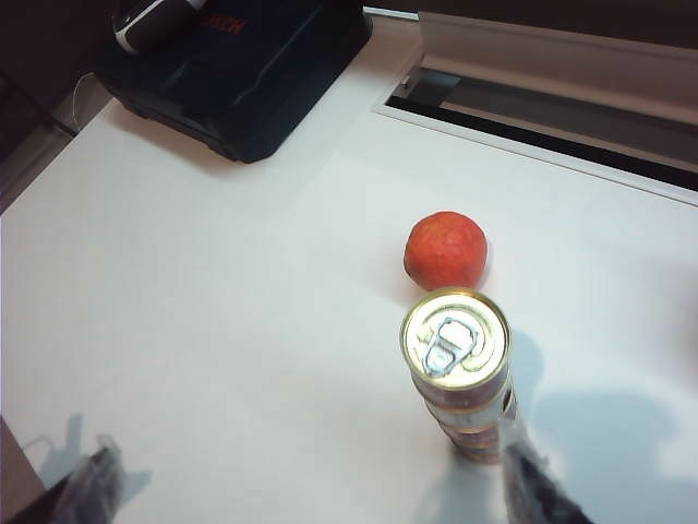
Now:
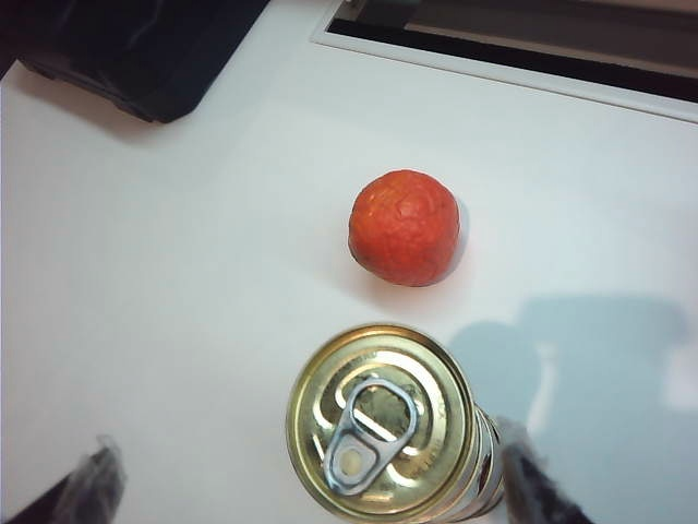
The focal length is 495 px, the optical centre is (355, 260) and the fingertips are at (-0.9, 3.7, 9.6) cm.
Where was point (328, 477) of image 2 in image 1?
[425, 367]
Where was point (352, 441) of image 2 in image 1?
[439, 349]
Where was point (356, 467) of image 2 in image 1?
[441, 363]
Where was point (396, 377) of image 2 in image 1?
[465, 318]
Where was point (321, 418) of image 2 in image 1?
[420, 337]
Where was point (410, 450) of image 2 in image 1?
[471, 357]
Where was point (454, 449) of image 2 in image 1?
[496, 357]
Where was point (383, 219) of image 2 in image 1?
[434, 244]
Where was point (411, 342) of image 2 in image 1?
[476, 300]
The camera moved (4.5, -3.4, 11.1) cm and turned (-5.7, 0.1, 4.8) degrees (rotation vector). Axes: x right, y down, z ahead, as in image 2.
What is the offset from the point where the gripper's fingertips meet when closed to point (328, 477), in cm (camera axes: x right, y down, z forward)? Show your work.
Match in image 1: (425, 367)
Lens distortion: small
Corrected for the turn = (425, 367) rotated by (5.7, -0.1, -4.8) degrees = (430, 310)
Parallax in y = 310 - 477 = -167 px
Pixels from centre = 310 - 260 = 50 px
Depth = (focal length * move down - pixels from centre * move ahead) / parallax = (495 * (-3.4) - 50 * 11.1) / (-167) = (-1683 - 555) / (-167) = -2238 / (-167) = 13.4 cm
Right of the camera = (x - centre x) * depth / focal length = (328 - 355) * 13.4 / 495 = -0.7 cm
Down from the camera = (y - centre y) * depth / focal length = (477 - 260) * 13.4 / 495 = 5.9 cm
From the fingertips = (right, down, depth) - fingertips = (-0.7, 5.9, 13.4) - (-0.9, 3.7, 9.6) = (0.2, 2.2, 3.8) cm
Between the fingers? no
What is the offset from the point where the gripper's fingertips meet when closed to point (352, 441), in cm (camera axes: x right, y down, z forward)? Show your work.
Match in image 1: (439, 349)
Lens distortion: small
Corrected for the turn = (439, 349) rotated by (5.7, -0.1, -4.8) degrees = (442, 292)
Parallax in y = 292 - 441 = -149 px
Pixels from centre = 292 - 260 = 32 px
Depth = (focal length * move down - pixels from centre * move ahead) / parallax = (495 * (-3.4) - 32 * 11.1) / (-149) = (-1683 - 355.2) / (-149) = -2038.2 / (-149) = 13.7 cm
Right of the camera = (x - centre x) * depth / focal length = (352 - 355) * 13.7 / 495 = -0.1 cm
Down from the camera = (y - centre y) * depth / focal length = (441 - 260) * 13.7 / 495 = 5.0 cm
From the fingertips = (right, down, depth) - fingertips = (-0.1, 5.0, 13.7) - (-0.9, 3.7, 9.6) = (0.8, 1.3, 4.1) cm
Between the fingers? no
